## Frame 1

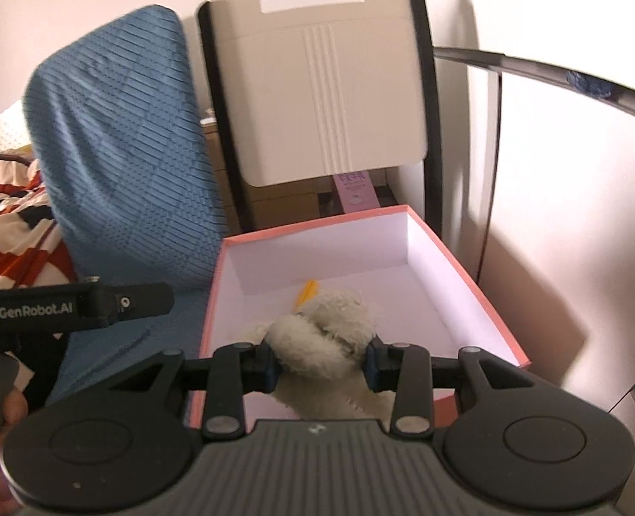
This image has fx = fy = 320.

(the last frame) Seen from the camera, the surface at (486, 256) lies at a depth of 53.8 cm.
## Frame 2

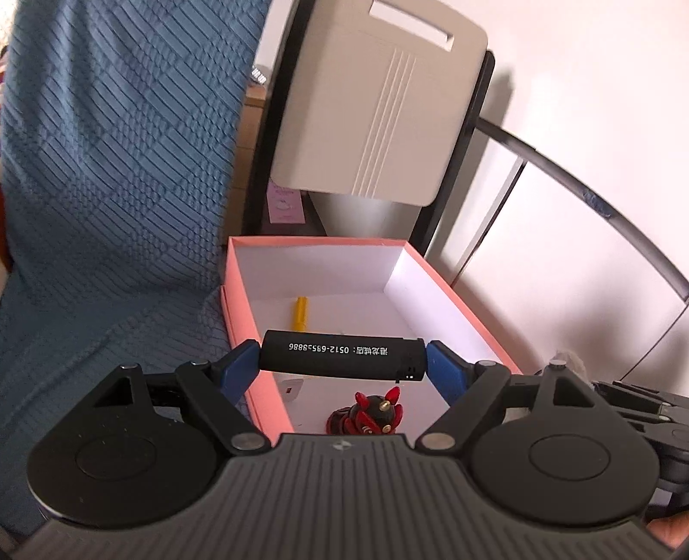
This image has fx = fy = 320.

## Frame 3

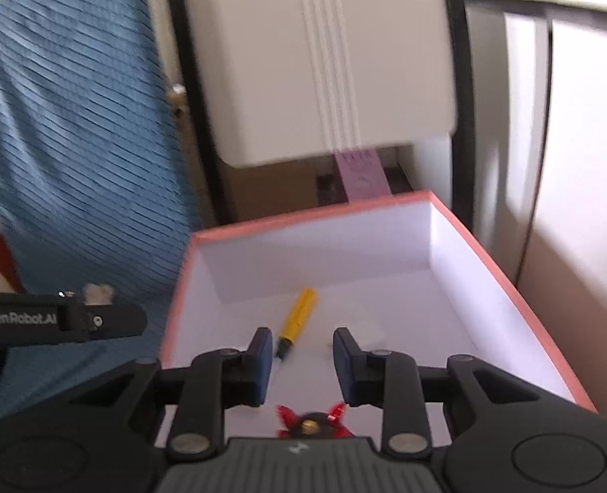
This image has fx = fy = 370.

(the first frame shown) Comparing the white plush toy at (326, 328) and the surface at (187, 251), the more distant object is the surface at (187, 251).
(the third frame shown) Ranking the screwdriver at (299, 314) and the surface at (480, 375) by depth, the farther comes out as the screwdriver at (299, 314).
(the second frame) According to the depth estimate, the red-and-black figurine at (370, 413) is 31.6 cm from the camera.
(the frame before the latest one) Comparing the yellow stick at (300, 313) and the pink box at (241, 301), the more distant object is the yellow stick.
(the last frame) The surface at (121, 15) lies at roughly 31.1 cm from the camera.
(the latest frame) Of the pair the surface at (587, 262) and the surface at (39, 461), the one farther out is the surface at (587, 262).
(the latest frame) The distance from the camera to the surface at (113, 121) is 36.8 cm.
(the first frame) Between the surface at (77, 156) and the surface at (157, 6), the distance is 27.6 cm.
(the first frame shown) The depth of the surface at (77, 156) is 41.0 cm.
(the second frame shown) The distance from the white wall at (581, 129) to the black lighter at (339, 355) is 52.5 cm.
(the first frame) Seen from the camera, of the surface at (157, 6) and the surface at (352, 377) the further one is the surface at (157, 6).
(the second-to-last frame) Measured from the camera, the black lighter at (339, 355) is 12.9 cm away.
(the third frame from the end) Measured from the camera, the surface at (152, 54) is 34.1 cm away.
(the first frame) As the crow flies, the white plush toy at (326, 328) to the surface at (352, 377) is 2.0 cm.
